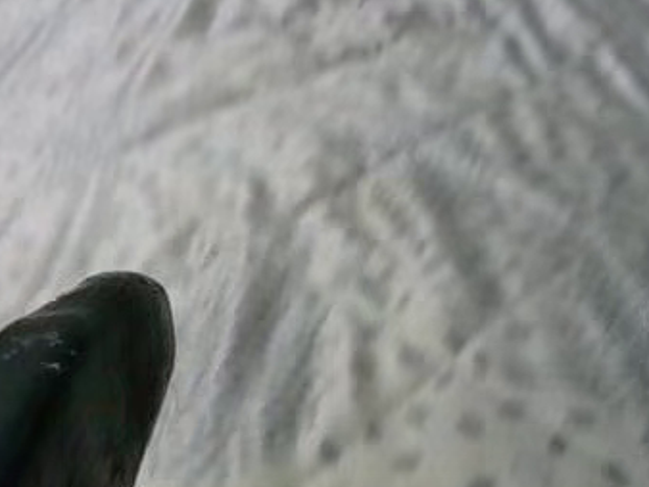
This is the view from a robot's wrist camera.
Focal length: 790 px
Is the surface at (179, 183) less than 20 cm out from the lens? No.
How far is the surface at (548, 447) located from the surface at (559, 52)? A rough figure will do. Reply in plain English. Between the surface at (548, 447) and the surface at (559, 52), the distance is 30 cm.
Seen from the camera, which is farther off, the surface at (189, 211) or the surface at (8, 43)? Reply in plain English. Of the surface at (189, 211) and the surface at (8, 43), the more distant from the viewpoint is the surface at (8, 43).
Range to the surface at (509, 347)? A rough figure will do. Reply in plain English. Looking through the camera, the surface at (509, 347) is about 25 cm away.
From the camera's point of view, is the surface at (559, 52) more than 20 cm away? Yes.
